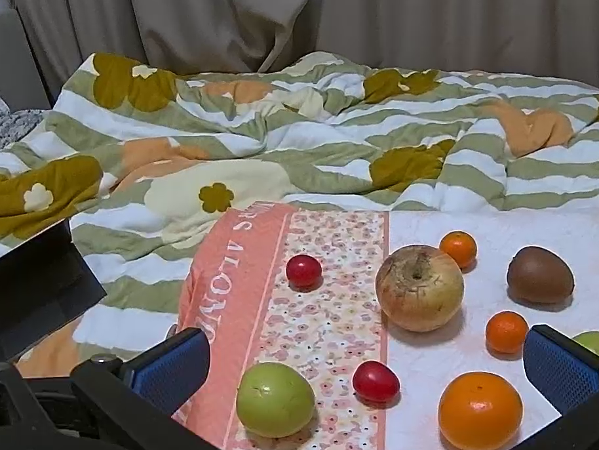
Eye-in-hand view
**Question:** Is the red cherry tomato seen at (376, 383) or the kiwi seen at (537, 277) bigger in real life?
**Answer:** the kiwi

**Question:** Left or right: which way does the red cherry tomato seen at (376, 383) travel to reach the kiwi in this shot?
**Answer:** right

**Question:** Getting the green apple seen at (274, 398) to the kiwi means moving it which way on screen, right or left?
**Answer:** right

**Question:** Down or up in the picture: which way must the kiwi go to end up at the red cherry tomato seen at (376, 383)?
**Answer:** down

